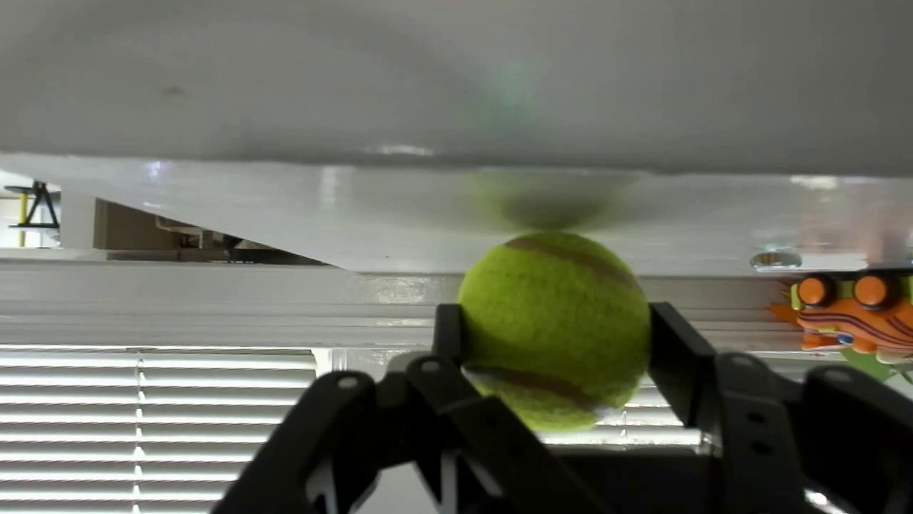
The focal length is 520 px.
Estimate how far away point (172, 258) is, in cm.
53.0
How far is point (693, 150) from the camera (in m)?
0.094
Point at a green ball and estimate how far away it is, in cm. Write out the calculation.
Location: (553, 335)
Edge pixels: (545, 232), (567, 431)
Apparent span = sqrt((567 - 545)^2 + (431 - 232)^2) = 200 px
Actual span ≈ 5.6 cm
Distance = focal length * actual span / apparent span = 520 * 5.6 / 200 = 14.6 cm
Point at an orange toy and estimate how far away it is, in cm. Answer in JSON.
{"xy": [857, 315], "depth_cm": 39.7}
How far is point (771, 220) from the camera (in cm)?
14.7
